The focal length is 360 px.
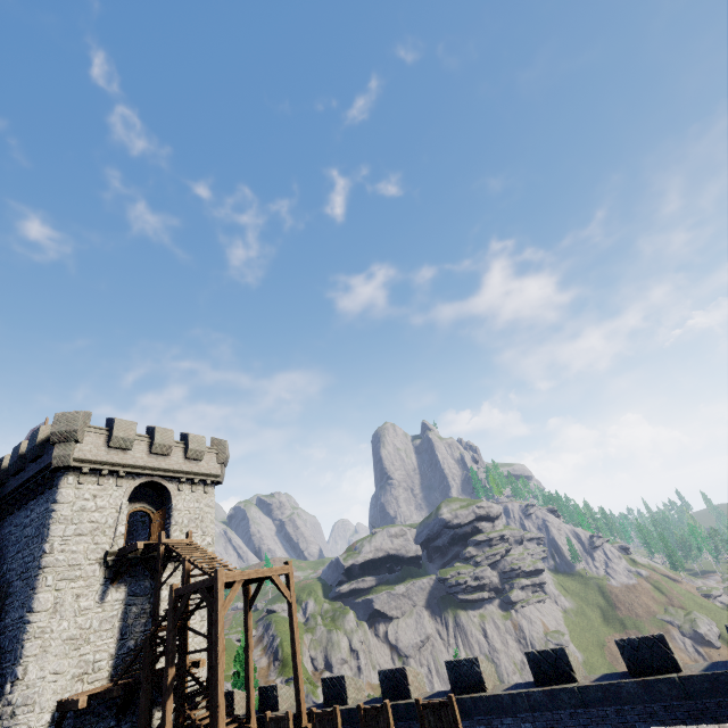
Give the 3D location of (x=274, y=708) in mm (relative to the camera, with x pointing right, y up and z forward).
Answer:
(-4044, -15583, 16484)

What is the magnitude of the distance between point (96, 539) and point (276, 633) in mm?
66387

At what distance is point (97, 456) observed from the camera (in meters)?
21.5

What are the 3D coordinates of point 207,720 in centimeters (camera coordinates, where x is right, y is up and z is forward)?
(-657, -1498, 1529)

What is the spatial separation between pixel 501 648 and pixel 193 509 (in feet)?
263

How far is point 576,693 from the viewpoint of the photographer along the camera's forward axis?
11047 millimetres

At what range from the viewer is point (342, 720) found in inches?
568

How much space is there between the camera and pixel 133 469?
23.0 metres

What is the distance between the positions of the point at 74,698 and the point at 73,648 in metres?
2.73

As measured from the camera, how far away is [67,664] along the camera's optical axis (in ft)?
55.4

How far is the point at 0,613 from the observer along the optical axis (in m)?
18.6

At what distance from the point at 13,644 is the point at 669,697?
2584 centimetres

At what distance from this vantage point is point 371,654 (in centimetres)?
7462

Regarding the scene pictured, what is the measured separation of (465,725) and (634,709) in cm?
521

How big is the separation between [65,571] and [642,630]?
105181 millimetres

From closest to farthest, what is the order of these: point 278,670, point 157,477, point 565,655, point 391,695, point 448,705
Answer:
point 448,705
point 565,655
point 391,695
point 157,477
point 278,670

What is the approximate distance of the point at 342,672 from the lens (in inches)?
2675

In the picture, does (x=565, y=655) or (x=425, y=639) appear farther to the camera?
(x=425, y=639)

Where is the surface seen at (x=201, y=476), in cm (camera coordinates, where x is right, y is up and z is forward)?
(-1188, -821, 2669)

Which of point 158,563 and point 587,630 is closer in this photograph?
point 158,563

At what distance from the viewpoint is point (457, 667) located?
13.1 meters

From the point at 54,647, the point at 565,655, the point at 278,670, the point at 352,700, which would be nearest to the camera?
the point at 565,655

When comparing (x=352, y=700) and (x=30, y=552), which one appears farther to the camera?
(x=30, y=552)
